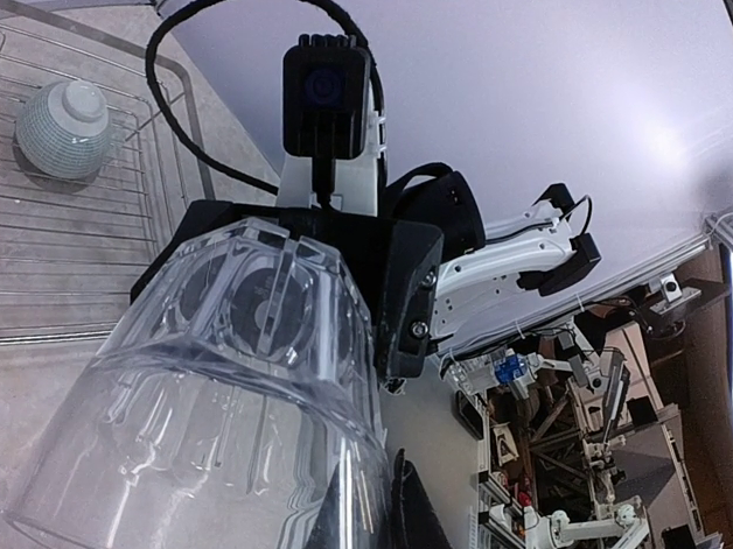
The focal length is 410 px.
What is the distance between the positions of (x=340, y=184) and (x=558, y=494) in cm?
400.3

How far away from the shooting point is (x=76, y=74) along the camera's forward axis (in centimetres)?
38.7

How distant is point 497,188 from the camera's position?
731mm

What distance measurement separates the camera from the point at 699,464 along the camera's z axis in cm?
296.6

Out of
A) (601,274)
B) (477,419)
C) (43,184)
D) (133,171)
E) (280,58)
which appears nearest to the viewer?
(43,184)

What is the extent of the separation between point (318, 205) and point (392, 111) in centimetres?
56.9

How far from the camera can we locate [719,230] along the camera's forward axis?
25.23 inches

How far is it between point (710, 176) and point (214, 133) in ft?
3.068

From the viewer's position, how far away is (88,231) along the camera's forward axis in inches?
13.77

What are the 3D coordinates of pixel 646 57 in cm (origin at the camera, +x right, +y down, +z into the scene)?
(49.2, -38.1, 53.8)

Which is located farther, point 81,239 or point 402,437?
point 402,437

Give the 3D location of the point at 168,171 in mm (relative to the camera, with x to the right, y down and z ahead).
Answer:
(-257, -133, 483)

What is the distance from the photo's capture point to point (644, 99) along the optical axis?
1.899ft

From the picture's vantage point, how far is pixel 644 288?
0.786 m

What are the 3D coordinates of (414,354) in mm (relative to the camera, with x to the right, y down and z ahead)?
(19, 32, 160)

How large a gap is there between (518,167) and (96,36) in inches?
28.84

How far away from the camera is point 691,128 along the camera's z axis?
57.9 centimetres

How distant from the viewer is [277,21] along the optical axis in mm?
636

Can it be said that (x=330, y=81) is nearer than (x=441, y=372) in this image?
Yes

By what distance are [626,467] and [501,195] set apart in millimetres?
3587

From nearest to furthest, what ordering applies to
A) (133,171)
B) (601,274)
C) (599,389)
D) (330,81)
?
(330,81) < (133,171) < (601,274) < (599,389)

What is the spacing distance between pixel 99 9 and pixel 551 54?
0.740m

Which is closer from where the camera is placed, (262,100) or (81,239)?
(81,239)
